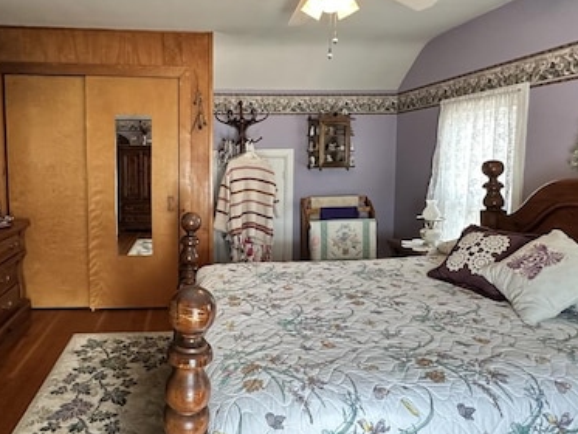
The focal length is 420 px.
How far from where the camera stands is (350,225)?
4.56 metres

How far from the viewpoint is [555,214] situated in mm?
2655

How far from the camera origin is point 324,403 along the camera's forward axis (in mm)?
1320

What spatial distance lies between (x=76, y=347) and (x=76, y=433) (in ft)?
3.11

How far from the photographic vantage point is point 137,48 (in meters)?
3.28

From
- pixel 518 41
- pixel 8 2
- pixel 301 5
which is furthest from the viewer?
pixel 518 41

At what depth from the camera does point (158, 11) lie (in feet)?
9.34

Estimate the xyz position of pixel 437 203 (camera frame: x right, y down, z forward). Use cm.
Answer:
(126, -13, 391)

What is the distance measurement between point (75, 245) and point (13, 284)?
0.59m

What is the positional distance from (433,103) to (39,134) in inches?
139

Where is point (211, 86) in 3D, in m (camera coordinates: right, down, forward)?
(-0.69, -1.14, 3.48)

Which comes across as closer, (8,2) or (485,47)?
(8,2)

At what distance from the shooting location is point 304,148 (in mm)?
4697

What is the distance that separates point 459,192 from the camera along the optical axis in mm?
3654

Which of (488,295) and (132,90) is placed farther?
(132,90)

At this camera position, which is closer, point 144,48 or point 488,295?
point 488,295

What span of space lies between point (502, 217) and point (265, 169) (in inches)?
82.7

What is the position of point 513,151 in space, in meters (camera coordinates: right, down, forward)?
(1.47, -0.46, 3.04)

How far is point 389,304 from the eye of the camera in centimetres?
217

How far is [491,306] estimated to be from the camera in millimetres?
2201

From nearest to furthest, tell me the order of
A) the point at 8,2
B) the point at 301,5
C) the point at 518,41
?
1. the point at 301,5
2. the point at 8,2
3. the point at 518,41

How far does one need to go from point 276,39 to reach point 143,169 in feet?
5.57

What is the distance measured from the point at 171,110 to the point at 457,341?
275cm
